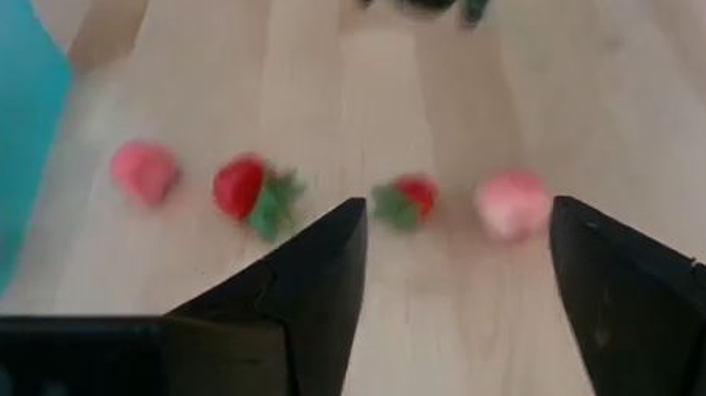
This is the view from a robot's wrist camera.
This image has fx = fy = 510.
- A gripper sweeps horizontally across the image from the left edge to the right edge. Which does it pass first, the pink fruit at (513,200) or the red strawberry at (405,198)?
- the red strawberry
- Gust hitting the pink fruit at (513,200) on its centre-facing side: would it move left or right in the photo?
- right
